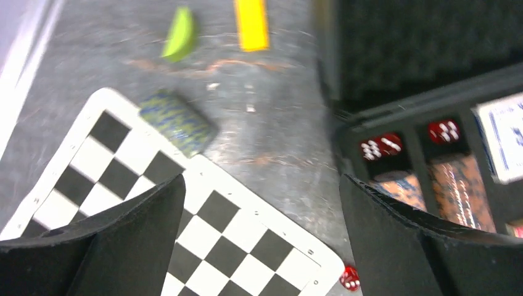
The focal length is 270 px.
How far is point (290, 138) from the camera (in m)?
0.290
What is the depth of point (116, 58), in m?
0.287
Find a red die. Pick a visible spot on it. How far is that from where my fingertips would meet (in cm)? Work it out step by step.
Where the fingertips would meet: at (262, 182), depth ≈ 14.9 cm
Red die: at (443, 131), depth ≈ 24.0 cm
Ahead = object depth - fingertip depth = 24.0 - 14.9 = 9.1 cm
Right of the fingertips ≈ 16.4 cm
Down from the fingertips ≈ -3.5 cm
Total distance = √(ahead² + right² + down²) = √(9.1² + 16.4² + (-3.5)²) = 19.1 cm
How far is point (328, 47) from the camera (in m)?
0.190
